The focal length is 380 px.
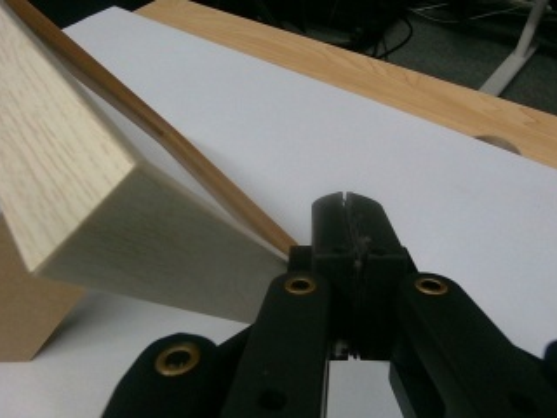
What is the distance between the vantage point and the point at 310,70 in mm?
445

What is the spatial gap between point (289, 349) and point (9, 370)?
0.829 ft

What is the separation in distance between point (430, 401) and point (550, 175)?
0.292 meters

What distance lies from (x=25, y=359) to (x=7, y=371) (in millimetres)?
11

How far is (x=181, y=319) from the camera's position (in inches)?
9.51

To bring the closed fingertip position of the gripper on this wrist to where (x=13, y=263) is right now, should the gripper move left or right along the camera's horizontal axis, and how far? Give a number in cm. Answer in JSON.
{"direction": "left", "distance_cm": 14.8}

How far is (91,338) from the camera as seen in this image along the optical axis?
242 mm

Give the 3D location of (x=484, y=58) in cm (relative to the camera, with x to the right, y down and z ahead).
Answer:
(85.7, -62.6, 150.3)

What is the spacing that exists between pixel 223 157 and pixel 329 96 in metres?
0.126

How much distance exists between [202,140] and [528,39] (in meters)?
1.565

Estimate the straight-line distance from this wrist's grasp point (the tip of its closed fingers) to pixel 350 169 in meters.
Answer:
0.206

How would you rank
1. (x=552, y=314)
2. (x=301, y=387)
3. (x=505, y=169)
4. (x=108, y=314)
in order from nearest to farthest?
(x=301, y=387) < (x=552, y=314) < (x=108, y=314) < (x=505, y=169)

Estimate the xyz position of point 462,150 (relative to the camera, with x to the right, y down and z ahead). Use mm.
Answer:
(155, -49, 308)

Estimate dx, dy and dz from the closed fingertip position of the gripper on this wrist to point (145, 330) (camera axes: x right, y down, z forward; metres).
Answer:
(-0.099, 0.069, 0.129)

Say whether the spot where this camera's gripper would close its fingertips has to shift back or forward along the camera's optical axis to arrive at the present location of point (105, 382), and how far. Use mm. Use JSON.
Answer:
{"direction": "forward", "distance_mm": 112}

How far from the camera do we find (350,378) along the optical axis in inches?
8.14

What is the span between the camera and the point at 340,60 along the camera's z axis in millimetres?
452

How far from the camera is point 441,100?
0.386 meters

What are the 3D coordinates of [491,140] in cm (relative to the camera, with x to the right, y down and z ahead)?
(20.0, -6.5, 34.0)

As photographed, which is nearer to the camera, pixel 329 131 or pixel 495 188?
pixel 495 188

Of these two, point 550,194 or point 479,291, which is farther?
point 550,194

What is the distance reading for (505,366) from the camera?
0.050 m

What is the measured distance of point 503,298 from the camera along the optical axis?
0.736 feet

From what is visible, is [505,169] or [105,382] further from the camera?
[505,169]

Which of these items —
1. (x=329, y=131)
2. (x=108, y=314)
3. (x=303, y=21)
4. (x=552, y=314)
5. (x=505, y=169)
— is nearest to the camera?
(x=552, y=314)

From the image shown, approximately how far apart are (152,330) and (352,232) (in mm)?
192

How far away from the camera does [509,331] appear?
21.2 centimetres
